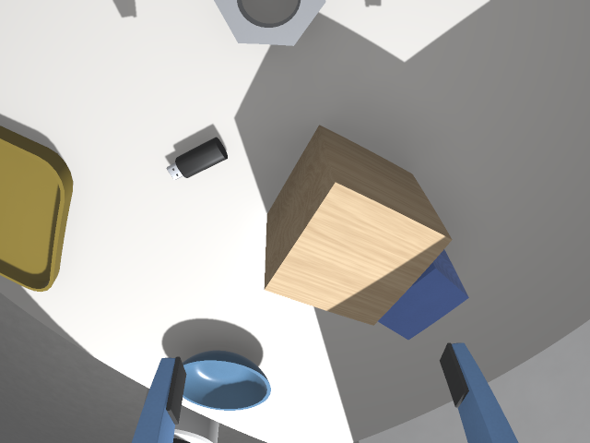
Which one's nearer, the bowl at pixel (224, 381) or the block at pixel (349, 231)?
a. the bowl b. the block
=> b. the block
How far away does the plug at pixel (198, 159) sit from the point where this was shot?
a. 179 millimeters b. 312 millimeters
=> a. 179 millimeters
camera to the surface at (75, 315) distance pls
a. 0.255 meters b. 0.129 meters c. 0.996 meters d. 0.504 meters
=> a. 0.255 meters
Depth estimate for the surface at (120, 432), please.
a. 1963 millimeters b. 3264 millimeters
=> a. 1963 millimeters
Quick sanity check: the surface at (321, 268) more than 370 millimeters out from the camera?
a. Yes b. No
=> b. No
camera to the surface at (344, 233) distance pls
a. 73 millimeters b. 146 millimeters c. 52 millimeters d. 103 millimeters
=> b. 146 millimeters
